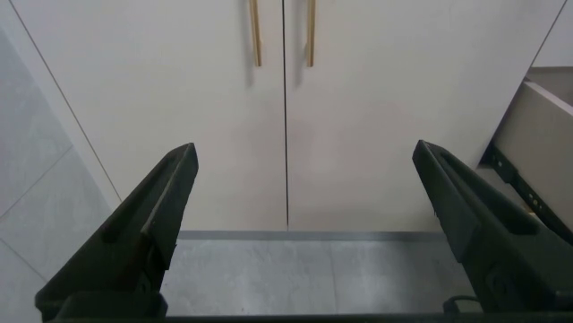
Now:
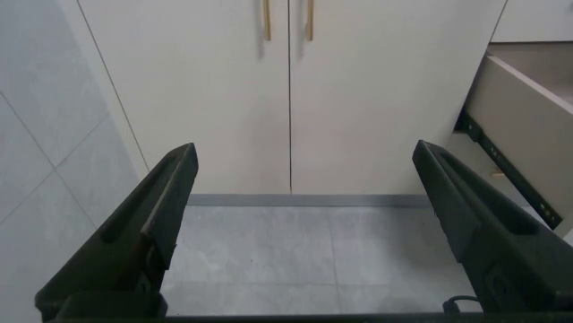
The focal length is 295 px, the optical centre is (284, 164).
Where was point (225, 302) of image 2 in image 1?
out of view
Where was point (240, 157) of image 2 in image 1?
[228, 193]
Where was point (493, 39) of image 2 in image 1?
[535, 64]
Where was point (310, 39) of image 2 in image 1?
[310, 65]
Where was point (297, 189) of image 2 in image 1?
[295, 225]
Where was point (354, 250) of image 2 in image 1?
[359, 296]
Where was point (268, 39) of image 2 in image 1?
[258, 65]
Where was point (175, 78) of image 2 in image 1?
[147, 107]
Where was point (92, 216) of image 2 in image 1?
[48, 274]
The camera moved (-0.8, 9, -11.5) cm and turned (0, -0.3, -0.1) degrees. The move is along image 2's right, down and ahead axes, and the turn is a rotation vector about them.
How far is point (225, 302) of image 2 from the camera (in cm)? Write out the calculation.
In image 1: out of view, so can't triangulate
Depth by eye ≈ 78.6 cm
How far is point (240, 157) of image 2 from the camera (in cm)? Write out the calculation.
In image 1: (228, 193)
Lens distortion: small
With the camera's turn undone = (228, 193) rotated by (0, 0.3, 0.1) degrees = (230, 193)
Parallax in y = 193 - 157 = 36 px
Pixels from centre = 193 - 164 = 29 px
Depth = (focal length × move down - pixels from centre × move ahead) / parallax = (295 × 9 - 29 × (-11.5)) / 36 = (2655 - (-333.5)) / 36 = 2988.5 / 36 = 83.0 cm
